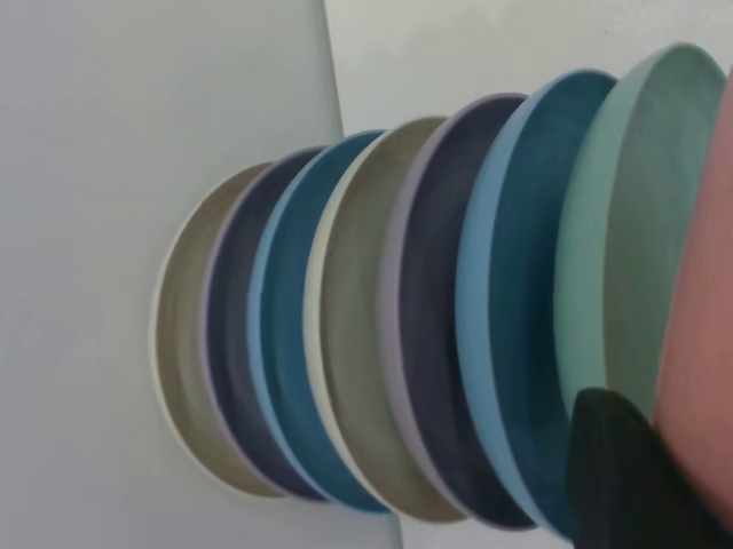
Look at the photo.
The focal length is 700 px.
Query: How much distance separates the camera from pixel column 87, row 462? (in cm)
Result: The depth is 34.3 centimetres.
Query: Which object lies further away from the lens, pixel column 336, row 268 or pixel column 708, row 25?
Result: Pixel column 708, row 25, by depth.
Query: From where this photo was taken, how far away is pixel column 81, row 487? (in cm)
Result: About 33.9 centimetres from the camera.
